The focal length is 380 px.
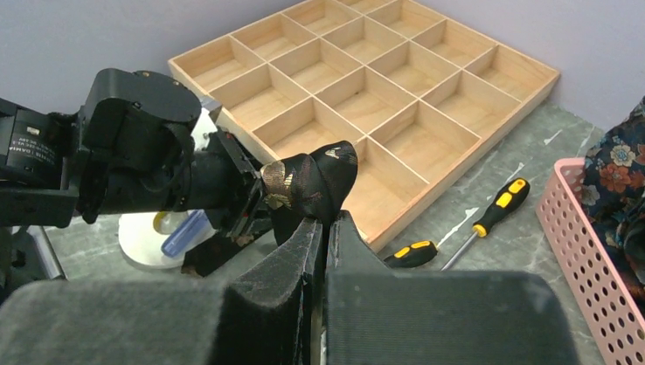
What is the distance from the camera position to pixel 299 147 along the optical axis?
1.803 feet

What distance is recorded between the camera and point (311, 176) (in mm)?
123

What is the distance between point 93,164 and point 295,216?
211 mm

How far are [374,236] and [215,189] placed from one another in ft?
0.561

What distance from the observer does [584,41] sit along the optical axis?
1.734 feet

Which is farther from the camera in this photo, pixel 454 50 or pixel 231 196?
pixel 454 50

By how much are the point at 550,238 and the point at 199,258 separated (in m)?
0.413

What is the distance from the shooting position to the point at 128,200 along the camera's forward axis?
303 mm

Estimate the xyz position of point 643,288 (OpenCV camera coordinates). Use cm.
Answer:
(30.5, 10.1, 34.1)

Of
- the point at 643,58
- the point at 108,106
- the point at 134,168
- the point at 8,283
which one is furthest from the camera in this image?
the point at 643,58

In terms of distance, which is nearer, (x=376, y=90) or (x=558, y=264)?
(x=558, y=264)

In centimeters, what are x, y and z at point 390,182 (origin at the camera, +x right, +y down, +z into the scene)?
(9.1, 0.0, 50.1)

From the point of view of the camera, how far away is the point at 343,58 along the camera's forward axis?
24.53 inches

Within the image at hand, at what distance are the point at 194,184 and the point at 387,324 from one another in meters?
0.327

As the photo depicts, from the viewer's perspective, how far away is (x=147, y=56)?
629mm

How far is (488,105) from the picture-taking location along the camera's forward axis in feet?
1.890

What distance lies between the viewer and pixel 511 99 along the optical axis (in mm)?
540

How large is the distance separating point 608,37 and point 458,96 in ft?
0.717

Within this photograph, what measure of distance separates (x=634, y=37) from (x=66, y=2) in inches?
30.22

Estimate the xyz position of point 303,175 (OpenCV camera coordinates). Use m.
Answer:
(-0.006, -0.002, 0.123)

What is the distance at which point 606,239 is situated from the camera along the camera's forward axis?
41.3 cm

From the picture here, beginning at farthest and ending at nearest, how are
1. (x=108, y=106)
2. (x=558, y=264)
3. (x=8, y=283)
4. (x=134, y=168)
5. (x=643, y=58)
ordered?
(x=643, y=58)
(x=558, y=264)
(x=8, y=283)
(x=134, y=168)
(x=108, y=106)
